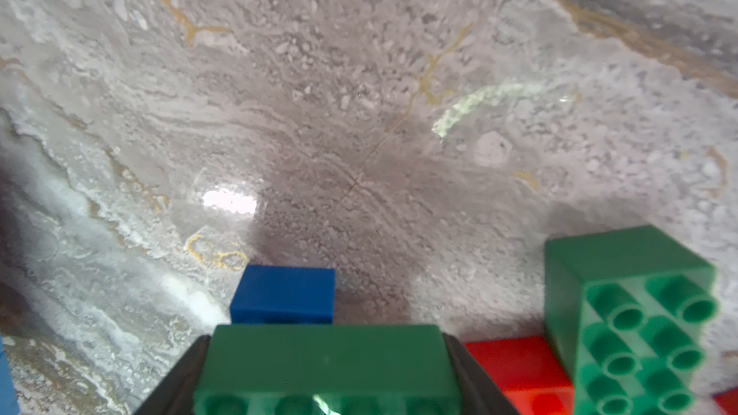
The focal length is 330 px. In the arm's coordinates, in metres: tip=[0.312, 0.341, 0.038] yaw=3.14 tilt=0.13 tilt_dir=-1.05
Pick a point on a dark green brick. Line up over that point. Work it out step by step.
Dark green brick: at (325, 370)
Where the gripper would land: (325, 355)
Offset right in the picture ≈ 0.001 m
Offset up in the picture ≈ 0.010 m (measured parallel to the ground, though from here the point appears below the landing spot)
Picture right, in the arm's axes = (cos(yaw), sin(yaw)) = (cos(3.14), sin(3.14)) = (-1.000, 0.002)
Picture up, in the arm's axes = (-sin(yaw), cos(yaw)) = (-0.002, -1.000)
Move = offset right × picture right + offset up × picture up = 0.001 × (-1.000, 0.002) + 0.010 × (-0.002, -1.000) = (-0.001, -0.010) m
Goal = tip + move = (0.312, 0.341) + (-0.001, -0.010) = (0.311, 0.331) m
Length of the move = √((-0.001)² + (-0.010)²) = 0.010 m
Already lined up (within 0.02 m)? 0.010 < 0.02, so yes
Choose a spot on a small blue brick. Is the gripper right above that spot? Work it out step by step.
Small blue brick: at (282, 293)
Where the gripper would land: (325, 355)
Offset right in the picture ≈ -0.014 m
Offset up in the picture ≈ 0.010 m
Picture right, in the arm's axes = (cos(yaw), sin(yaw)) = (cos(3.14), sin(3.14)) = (-1.000, 0.002)
Picture up, in the arm's axes = (-sin(yaw), cos(yaw)) = (-0.002, -1.000)
Move = offset right × picture right + offset up × picture up = -0.014 × (-1.000, 0.002) + 0.010 × (-0.002, -1.000) = (0.014, -0.010) m
Goal = tip + move = (0.312, 0.341) + (0.014, -0.010) = (0.326, 0.331) m
Length of the move = √(0.014² + (-0.010)²) = 0.017 m
Lined up (within 0.02 m)? 0.017 < 0.02, so yes
